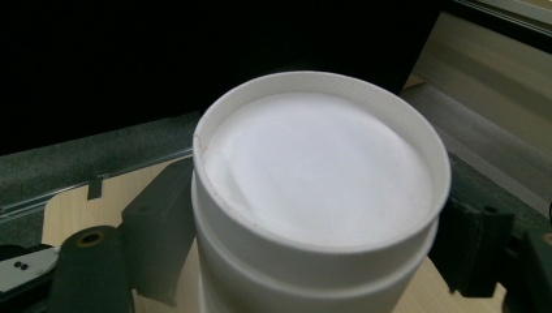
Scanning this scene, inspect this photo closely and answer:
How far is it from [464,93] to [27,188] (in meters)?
2.095

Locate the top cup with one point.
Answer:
(319, 172)

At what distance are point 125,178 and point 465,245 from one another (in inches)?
20.71

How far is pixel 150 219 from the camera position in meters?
0.065

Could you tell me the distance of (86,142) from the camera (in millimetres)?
1513

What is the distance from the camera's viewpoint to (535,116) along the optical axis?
44.65 inches

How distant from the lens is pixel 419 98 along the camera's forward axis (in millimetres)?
1844

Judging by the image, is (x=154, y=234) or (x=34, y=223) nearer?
(x=154, y=234)

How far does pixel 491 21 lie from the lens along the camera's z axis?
852mm

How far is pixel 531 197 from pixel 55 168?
2265 millimetres

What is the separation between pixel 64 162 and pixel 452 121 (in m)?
2.141

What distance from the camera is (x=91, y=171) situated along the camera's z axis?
4.527 ft

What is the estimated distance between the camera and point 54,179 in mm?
1338

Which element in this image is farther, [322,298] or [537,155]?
[537,155]

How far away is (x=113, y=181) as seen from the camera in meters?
0.488

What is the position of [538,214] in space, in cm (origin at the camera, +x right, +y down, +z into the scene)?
(116.2, 25.9, 124.3)

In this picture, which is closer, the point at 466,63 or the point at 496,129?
the point at 466,63

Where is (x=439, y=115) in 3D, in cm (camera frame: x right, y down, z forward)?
(100.1, -24.7, 171.8)
